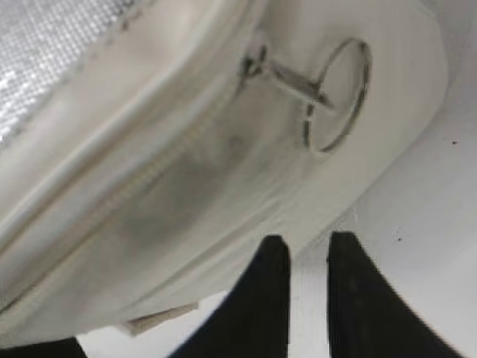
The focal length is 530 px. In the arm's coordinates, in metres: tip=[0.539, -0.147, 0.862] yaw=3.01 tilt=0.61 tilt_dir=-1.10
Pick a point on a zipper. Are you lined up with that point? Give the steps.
Zipper: at (335, 94)
Going straight down, the gripper lands at: (388, 247)
Error right in the picture ≈ 0.005 m (measured in the arm's xy plane; from this camera angle, the point appears left of the landing spot)
Error up in the picture ≈ 0.043 m
Picture right, in the arm's axes = (cos(yaw), sin(yaw)) = (cos(3.01), sin(3.01)) = (-0.991, 0.131)
Picture up, in the arm's axes = (-sin(yaw), cos(yaw)) = (-0.131, -0.991)
Move = error right × picture right + error up × picture up = 0.005 × (-0.991, 0.131) + 0.043 × (-0.131, -0.991) = (-0.011, -0.042) m
New position = tip + move = (0.539, -0.147) + (-0.011, -0.042) = (0.528, -0.189) m
Length of the move = √((-0.011)² + (-0.042)²) = 0.043 m
Lined up (within 0.02 m)? 0.043 ≥ 0.02, so no
